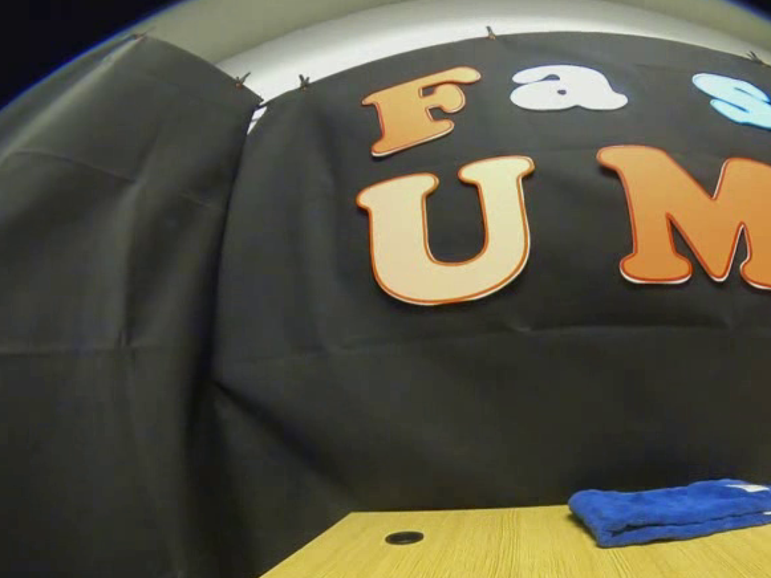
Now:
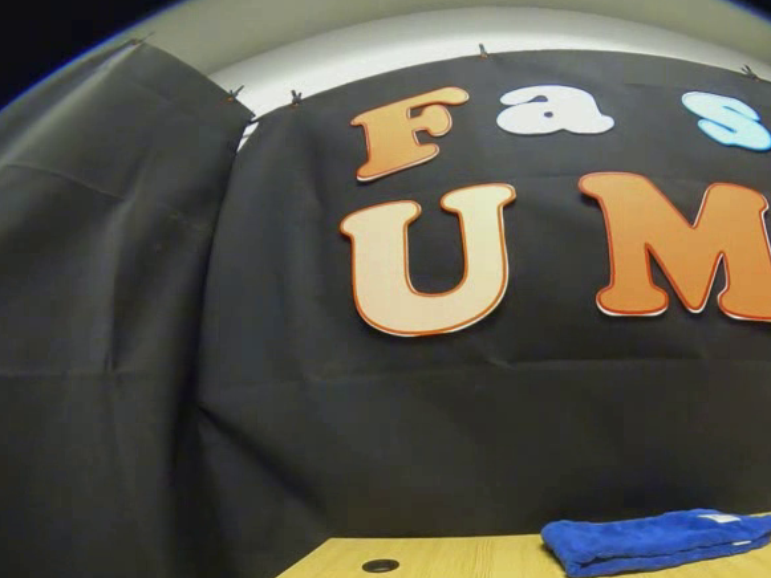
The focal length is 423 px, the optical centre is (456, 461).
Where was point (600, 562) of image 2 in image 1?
[632, 530]
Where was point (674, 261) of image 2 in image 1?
[696, 231]
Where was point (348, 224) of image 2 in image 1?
[364, 198]
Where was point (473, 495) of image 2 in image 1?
[498, 465]
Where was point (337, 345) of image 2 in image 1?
[357, 316]
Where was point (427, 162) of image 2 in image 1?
[442, 137]
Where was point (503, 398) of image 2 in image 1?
[528, 366]
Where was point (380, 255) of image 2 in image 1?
[398, 226]
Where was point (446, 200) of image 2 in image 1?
[464, 172]
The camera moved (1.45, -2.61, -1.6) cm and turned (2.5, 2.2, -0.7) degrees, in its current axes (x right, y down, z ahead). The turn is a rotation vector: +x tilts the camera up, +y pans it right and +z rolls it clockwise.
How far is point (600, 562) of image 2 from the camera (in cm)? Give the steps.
In image 1: (632, 530)
Lens distortion: too large to triangulate
Estimated depth ≈ 55.4 cm
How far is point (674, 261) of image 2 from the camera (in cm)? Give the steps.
In image 1: (696, 231)
Lens distortion: too large to triangulate
Estimated depth ≈ 57.8 cm
